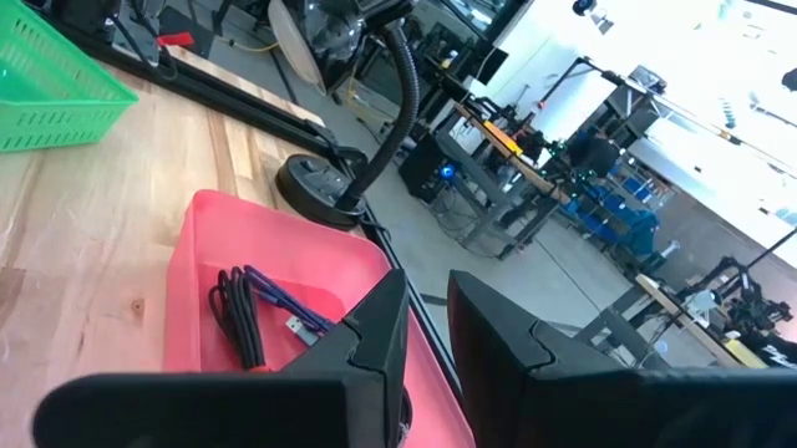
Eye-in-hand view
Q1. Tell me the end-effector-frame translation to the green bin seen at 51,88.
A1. left: 334 millimetres; up: 41 millimetres; forward: 297 millimetres

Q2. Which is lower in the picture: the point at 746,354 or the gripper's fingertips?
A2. the point at 746,354

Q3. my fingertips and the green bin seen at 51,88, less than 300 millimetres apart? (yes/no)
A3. no

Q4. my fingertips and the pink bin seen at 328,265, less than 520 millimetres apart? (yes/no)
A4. yes

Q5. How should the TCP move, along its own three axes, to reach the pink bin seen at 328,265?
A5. left: 80 millimetres; down: 127 millimetres; forward: 266 millimetres

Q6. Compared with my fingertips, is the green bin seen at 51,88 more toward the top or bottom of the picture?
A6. top

